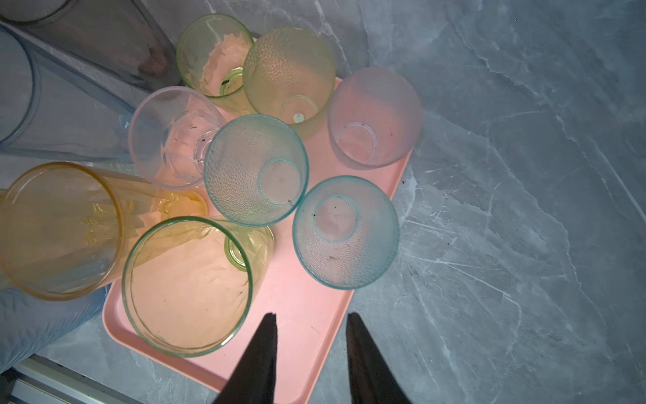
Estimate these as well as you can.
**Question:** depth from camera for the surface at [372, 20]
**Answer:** 11.4 inches.

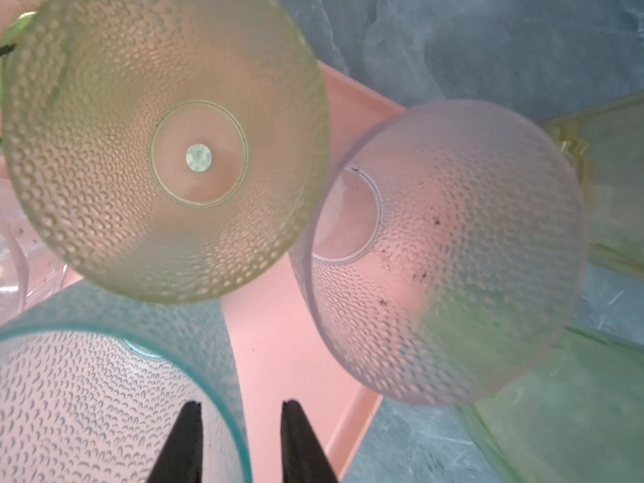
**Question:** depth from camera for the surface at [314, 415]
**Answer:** 8.3 inches.

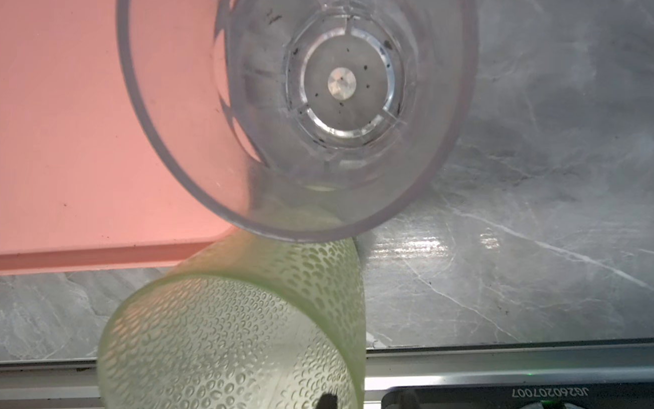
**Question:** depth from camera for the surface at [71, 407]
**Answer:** 10.1 inches.

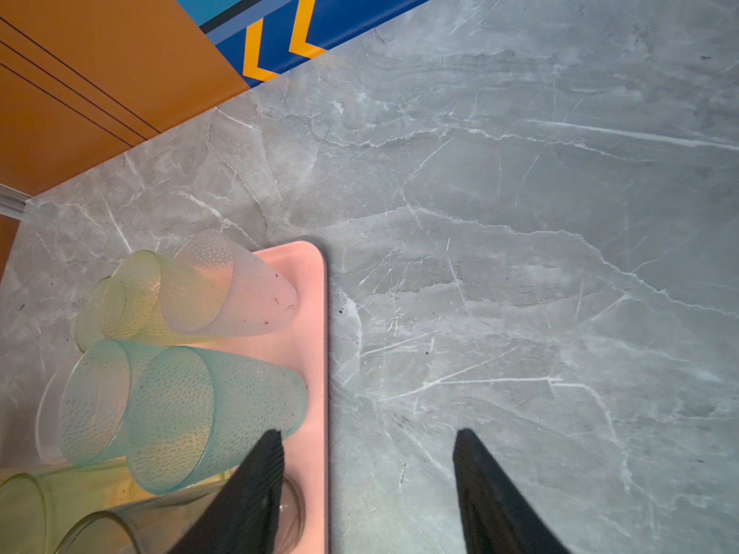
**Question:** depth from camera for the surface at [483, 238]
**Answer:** 10.6 inches.

